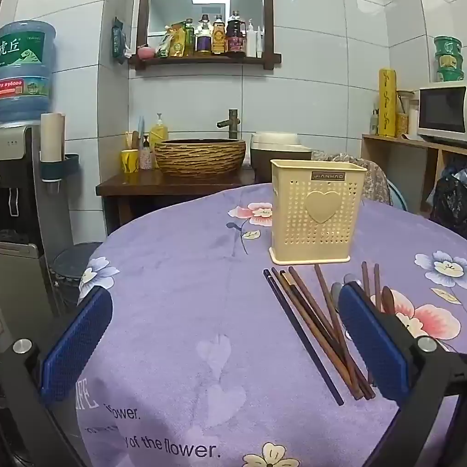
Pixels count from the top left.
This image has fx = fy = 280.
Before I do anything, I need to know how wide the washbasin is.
around 139 mm
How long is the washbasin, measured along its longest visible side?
around 345 mm
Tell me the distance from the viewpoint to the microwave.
around 786 mm
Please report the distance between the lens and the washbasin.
around 1018 mm
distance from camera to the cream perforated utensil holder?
around 390 mm
